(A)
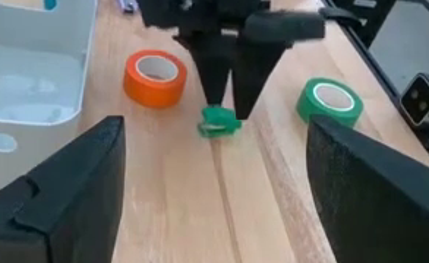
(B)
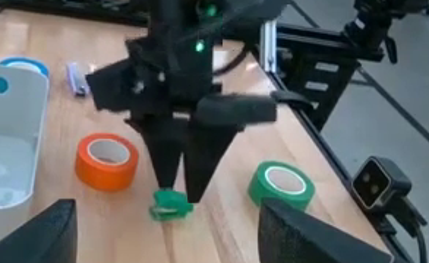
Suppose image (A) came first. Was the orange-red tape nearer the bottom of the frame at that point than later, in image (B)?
no

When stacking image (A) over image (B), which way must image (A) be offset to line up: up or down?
down

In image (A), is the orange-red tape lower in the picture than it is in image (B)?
no

